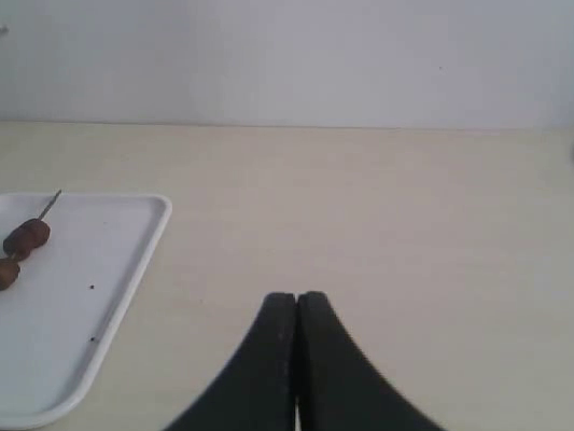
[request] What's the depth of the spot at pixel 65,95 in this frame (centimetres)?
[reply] Approximately 69.5 cm
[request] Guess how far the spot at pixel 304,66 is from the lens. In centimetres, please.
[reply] Approximately 62.8 cm
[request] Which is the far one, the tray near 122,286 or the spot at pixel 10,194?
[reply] The spot at pixel 10,194
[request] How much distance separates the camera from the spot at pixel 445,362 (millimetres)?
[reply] Approximately 359 mm
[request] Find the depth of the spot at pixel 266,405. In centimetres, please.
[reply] Approximately 7.5 cm
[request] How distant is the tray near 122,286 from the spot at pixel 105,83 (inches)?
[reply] Approximately 13.9 in
